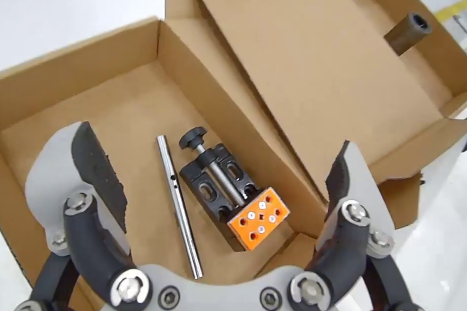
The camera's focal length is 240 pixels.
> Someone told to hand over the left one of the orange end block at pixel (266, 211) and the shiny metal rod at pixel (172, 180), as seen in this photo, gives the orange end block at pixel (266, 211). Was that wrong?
yes
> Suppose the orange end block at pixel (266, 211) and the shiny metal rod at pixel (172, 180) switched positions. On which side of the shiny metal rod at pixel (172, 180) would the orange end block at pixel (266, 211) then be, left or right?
left
